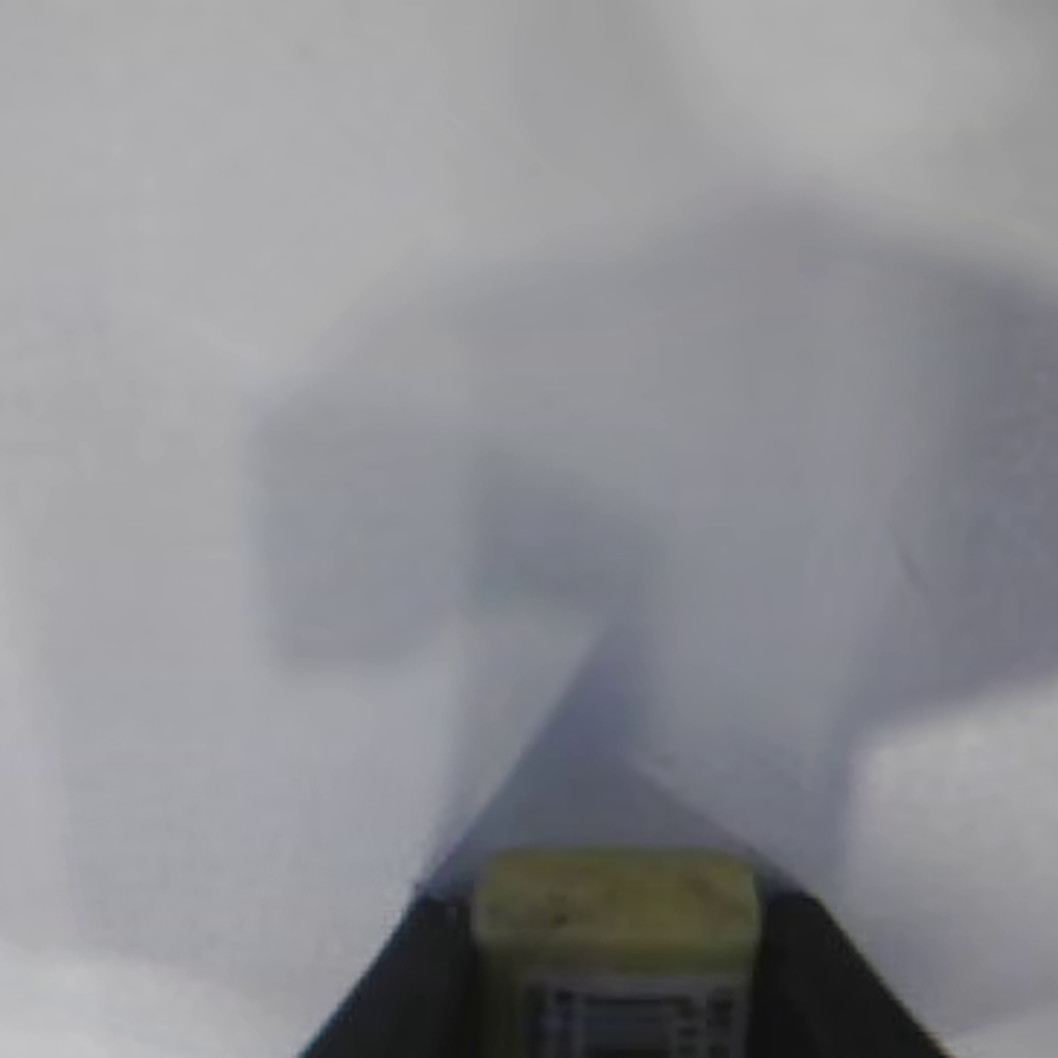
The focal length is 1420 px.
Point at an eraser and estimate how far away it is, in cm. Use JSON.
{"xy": [614, 1053], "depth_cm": 10.9}
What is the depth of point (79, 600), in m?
0.11
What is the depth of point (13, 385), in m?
0.10
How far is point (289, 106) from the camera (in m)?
0.09
